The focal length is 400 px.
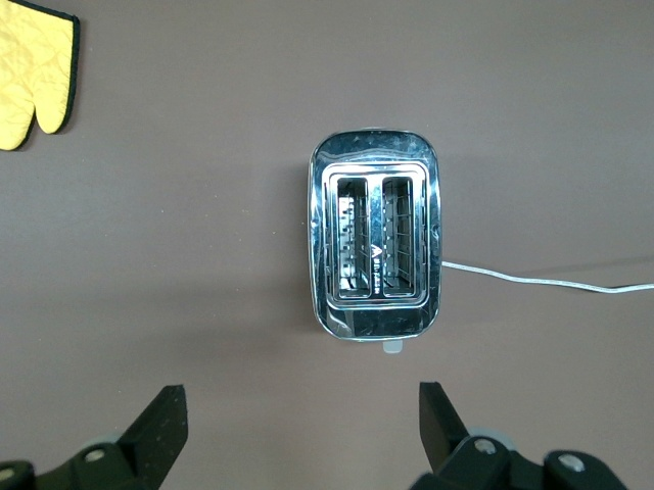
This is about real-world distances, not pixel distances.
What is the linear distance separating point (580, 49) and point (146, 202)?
73.3cm

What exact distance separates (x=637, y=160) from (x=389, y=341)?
0.508 metres

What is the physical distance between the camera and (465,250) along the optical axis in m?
0.640

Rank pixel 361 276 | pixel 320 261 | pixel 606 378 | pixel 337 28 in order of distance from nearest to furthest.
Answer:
pixel 320 261 → pixel 361 276 → pixel 337 28 → pixel 606 378

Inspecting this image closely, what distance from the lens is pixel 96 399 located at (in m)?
0.645

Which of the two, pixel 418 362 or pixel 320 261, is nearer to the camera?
pixel 320 261

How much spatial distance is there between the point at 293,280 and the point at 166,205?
0.236 m

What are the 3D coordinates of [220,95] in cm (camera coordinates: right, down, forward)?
(-17.2, -23.8, 62.0)

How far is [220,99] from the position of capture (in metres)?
0.620

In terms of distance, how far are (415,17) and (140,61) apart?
1.434 ft

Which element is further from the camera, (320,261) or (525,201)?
(525,201)

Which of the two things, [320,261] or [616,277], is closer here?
[320,261]

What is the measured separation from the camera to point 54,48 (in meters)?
0.591

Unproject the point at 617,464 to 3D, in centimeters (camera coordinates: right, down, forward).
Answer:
(48.9, 37.1, 66.7)

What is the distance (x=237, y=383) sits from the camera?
64.8cm

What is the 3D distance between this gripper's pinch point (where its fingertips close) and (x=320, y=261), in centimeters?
29.7

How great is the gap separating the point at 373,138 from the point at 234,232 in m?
0.291

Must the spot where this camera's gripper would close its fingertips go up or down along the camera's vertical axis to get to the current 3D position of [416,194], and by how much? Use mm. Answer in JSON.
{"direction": "up", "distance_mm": 120}

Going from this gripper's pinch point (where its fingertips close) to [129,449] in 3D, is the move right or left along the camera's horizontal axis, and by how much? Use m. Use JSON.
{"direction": "left", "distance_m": 0.047}

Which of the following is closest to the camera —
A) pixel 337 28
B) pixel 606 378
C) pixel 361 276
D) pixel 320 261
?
pixel 320 261

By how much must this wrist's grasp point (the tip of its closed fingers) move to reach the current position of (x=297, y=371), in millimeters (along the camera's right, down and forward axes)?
(-41, 145, 485)

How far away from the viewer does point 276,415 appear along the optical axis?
65.3cm

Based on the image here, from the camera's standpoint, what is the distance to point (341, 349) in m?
0.648

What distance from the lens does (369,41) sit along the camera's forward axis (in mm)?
618

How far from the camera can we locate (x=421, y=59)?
620 millimetres

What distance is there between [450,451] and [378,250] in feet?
1.165

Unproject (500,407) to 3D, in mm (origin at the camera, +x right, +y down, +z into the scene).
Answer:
(286, 270, 658)
